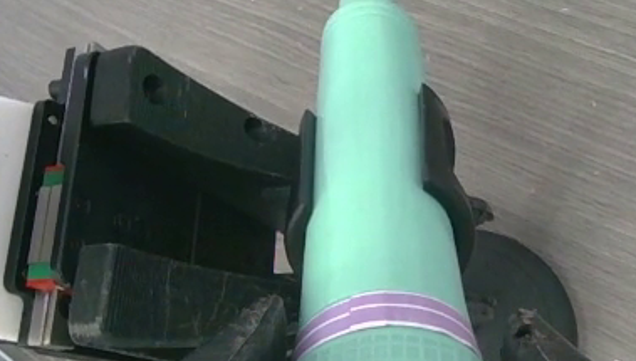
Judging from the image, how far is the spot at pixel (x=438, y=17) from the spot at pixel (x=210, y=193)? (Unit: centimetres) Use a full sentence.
A string stretched from the spot at pixel (x=438, y=17) to the spot at pixel (x=210, y=193) would measure 23 centimetres.
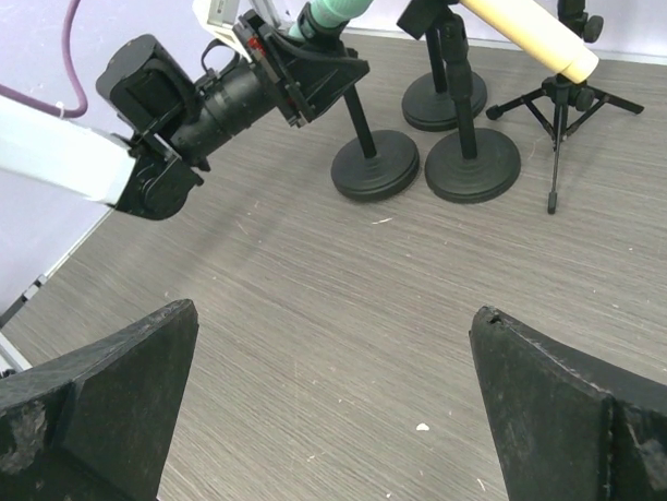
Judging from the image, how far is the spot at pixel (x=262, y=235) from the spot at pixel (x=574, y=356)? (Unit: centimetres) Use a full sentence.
A string stretched from the spot at pixel (x=262, y=235) to the spot at pixel (x=574, y=356) would measure 53 centimetres.
